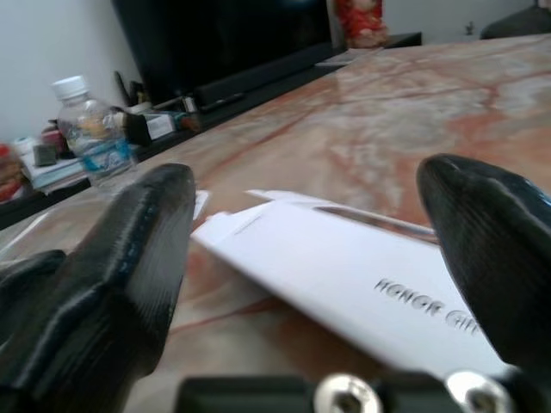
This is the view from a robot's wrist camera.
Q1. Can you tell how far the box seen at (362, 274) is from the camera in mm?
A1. 156 millimeters.

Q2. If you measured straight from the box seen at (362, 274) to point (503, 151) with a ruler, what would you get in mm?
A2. 220 millimeters.

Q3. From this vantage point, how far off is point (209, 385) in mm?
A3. 48 millimeters.

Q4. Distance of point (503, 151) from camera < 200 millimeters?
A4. No.

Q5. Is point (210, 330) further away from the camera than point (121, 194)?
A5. Yes.

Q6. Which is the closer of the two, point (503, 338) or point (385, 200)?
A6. Point (503, 338).

